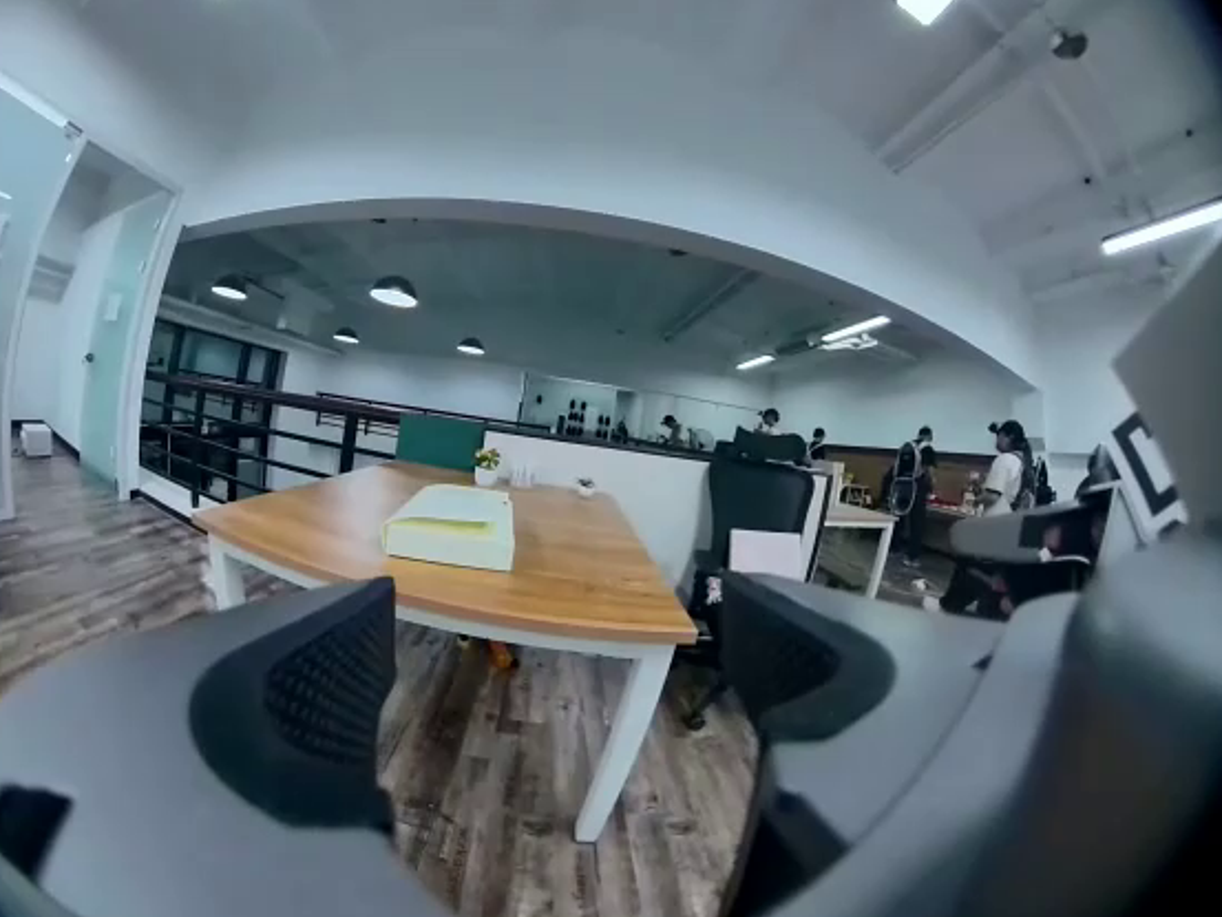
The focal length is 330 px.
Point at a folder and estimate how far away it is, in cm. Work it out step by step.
Position in the image: (451, 526)
Opposite edges: (391, 517), (514, 532)
Apparent span = sqrt((514 - 391)^2 + (532 - 517)^2) = 124 px
Actual span: about 23.4 cm
Depth = focal length * actual span / apparent span = 330 * 23.4 / 124 = 62.3 cm
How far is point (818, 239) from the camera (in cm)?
155.1
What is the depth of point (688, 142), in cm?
152.3
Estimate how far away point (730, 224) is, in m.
1.542
